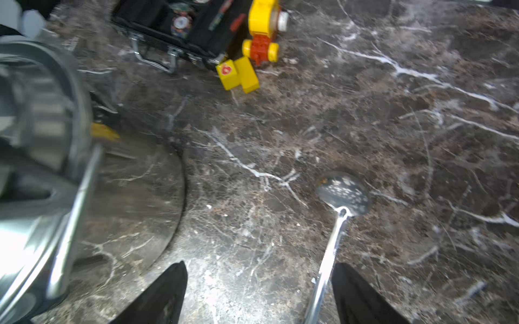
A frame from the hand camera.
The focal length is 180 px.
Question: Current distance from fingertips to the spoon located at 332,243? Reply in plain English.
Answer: Distance is 16.9 centimeters.

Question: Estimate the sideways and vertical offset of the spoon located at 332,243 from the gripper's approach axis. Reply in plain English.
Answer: Shift 9.3 centimeters right and 9.6 centimeters down.

